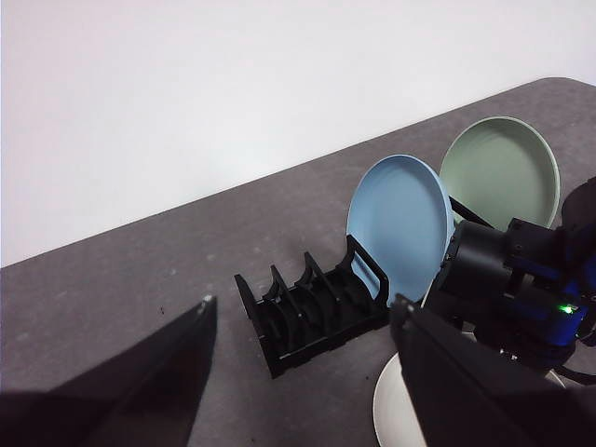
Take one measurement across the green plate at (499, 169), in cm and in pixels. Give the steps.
True span ≈ 13.6 cm
Edges: (479, 215), (537, 133)
Span in the image = √((537 − 479)² + (215 − 133)²) = 100 px
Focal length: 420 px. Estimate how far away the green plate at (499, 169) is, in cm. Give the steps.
Distance from the camera = focal length × true span / span in the image = 420 × 13.6 / 100 = 57.1 cm
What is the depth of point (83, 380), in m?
0.083
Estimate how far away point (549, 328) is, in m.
0.285
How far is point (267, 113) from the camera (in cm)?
85.2
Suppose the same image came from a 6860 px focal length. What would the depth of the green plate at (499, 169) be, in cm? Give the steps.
Distance from the camera = focal length × true span / span in the image = 6860 × 13.6 / 100 = 933.0 cm
